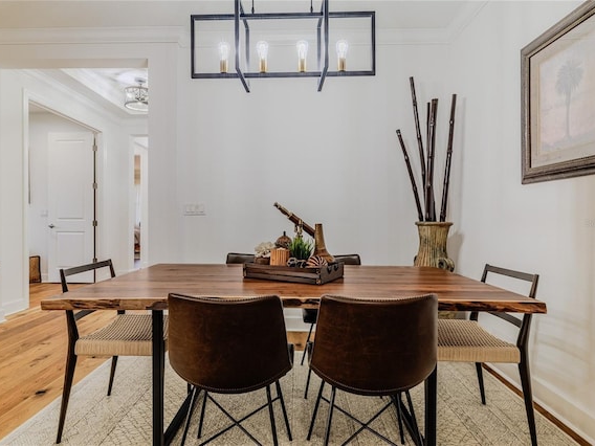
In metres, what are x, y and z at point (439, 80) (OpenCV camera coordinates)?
(1.24, -1.25, 3.13)

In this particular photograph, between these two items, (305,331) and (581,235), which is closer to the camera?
(581,235)

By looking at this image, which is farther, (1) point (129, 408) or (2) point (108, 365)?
(2) point (108, 365)

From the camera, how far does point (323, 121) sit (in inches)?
124

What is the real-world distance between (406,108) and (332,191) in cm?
97

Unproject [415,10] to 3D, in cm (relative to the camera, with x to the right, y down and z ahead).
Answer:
(94, -169, 285)

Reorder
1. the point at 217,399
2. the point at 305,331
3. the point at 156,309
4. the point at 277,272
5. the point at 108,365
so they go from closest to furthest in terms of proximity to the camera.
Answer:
the point at 156,309
the point at 277,272
the point at 217,399
the point at 108,365
the point at 305,331

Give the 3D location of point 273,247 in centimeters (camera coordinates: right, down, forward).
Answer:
(-12, 12, 173)

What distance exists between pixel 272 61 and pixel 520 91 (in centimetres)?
196

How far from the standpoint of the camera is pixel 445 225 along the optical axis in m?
2.64

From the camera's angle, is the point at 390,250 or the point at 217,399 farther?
the point at 390,250

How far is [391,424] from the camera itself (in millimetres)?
1737

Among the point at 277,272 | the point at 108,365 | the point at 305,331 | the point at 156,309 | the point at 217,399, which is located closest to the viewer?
the point at 156,309

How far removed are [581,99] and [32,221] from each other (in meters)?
6.38

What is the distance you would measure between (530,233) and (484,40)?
147cm

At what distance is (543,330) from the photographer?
198 cm

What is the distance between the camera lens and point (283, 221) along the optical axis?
317 centimetres

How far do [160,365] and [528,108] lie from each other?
7.69ft

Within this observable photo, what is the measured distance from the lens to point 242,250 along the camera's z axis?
10.4ft

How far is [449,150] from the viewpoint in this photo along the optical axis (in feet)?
8.99

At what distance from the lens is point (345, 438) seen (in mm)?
1628

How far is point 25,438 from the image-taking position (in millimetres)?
1582

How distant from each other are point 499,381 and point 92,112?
17.9 ft
